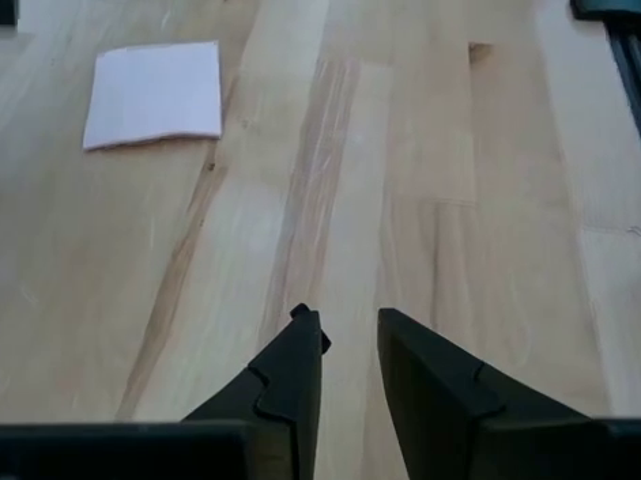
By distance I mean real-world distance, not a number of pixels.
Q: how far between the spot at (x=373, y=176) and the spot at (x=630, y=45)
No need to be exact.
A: 21 centimeters.
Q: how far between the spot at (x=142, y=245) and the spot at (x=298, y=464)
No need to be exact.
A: 16 centimeters.
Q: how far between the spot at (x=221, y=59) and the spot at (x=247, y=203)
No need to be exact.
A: 11 centimeters.
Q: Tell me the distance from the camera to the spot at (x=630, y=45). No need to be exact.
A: 29 centimeters.
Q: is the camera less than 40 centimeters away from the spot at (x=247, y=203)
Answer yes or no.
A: Yes.
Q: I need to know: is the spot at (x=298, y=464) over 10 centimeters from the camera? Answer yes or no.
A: No.
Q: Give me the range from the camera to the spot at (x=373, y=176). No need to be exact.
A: 23 centimeters.
